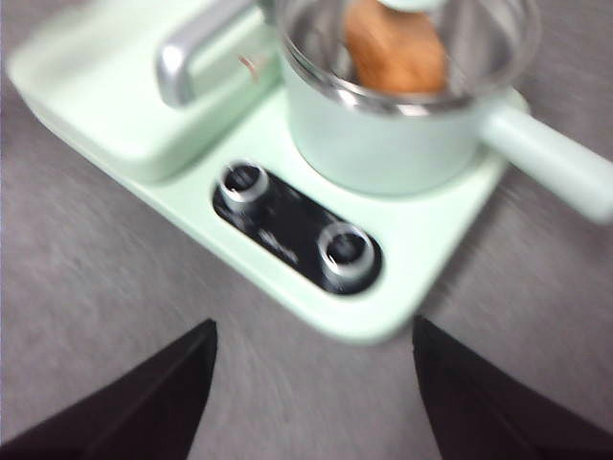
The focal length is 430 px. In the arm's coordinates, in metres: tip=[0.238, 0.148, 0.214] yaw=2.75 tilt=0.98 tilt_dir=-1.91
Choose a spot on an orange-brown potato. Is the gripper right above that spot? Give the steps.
Orange-brown potato: at (397, 50)
Where the gripper would land: (332, 442)
Offset right in the picture ≈ 0.047 m
Offset up in the picture ≈ 0.199 m
Picture right, in the arm's axes = (cos(yaw), sin(yaw)) = (cos(2.75), sin(2.75)) = (-0.924, 0.382)
Picture up, in the arm's axes = (-sin(yaw), cos(yaw)) = (-0.382, -0.924)
Move = offset right × picture right + offset up × picture up = 0.047 × (-0.924, 0.382) + 0.199 × (-0.382, -0.924) = (-0.119, -0.166) m
Goal = tip + move = (0.238, 0.148) + (-0.119, -0.166) = (0.119, -0.018) m
Distance to move = √((-0.119)² + (-0.166)²) = 0.204 m
Lined up (within 0.02 m)? 0.204 ≥ 0.02, so no
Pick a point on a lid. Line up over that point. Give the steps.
Lid: at (490, 37)
Where the gripper would land: (332, 442)
Offset right in the picture ≈ 0.111 m
Offset up in the picture ≈ 0.222 m
Picture right, in the arm's axes = (cos(yaw), sin(yaw)) = (cos(2.75), sin(2.75)) = (-0.924, 0.382)
Picture up, in the arm's axes = (-sin(yaw), cos(yaw)) = (-0.382, -0.924)
Move = offset right × picture right + offset up × picture up = 0.111 × (-0.924, 0.382) + 0.222 × (-0.382, -0.924) = (-0.187, -0.163) m
Goal = tip + move = (0.238, 0.148) + (-0.187, -0.163) = (0.051, -0.015) m
Distance to move = √((-0.187)² + (-0.163)²) = 0.248 m
Lined up to begin with (within 0.02 m)? 0.248 ≥ 0.02, so no
